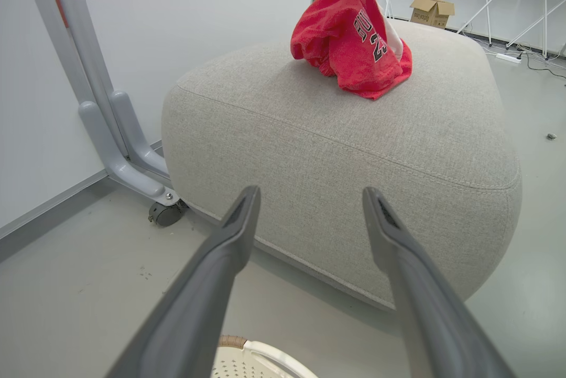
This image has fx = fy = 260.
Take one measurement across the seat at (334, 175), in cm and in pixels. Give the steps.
Real size ≈ 51.7 cm
Opposite edges: (186, 201), (512, 145)
Apparent size = √((512 − 186)² + (201 − 145)²) = 331 px
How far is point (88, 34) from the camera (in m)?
0.466
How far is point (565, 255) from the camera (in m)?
0.632
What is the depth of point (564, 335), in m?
0.474
